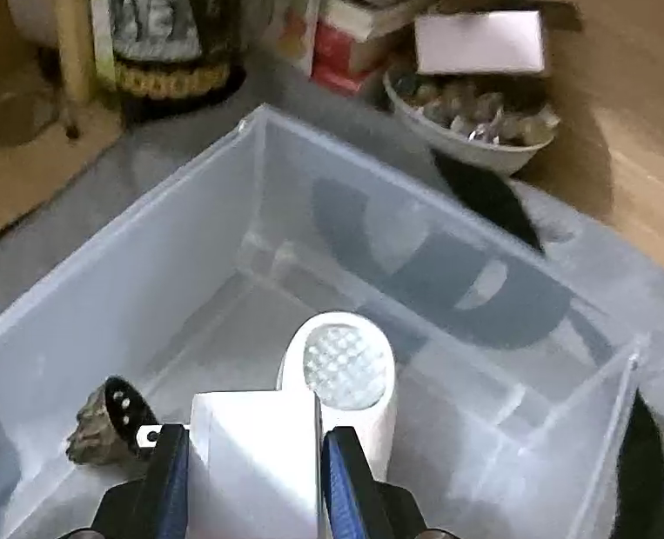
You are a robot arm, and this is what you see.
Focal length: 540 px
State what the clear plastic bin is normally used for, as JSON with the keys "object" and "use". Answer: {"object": "clear plastic bin", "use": "storing and carrying things"}
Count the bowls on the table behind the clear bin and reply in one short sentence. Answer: There is one bowl behind the bin.
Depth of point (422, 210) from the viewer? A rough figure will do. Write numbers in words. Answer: eighteen centimetres
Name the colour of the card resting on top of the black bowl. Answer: The card is white, but the bowl is whitish, not black.
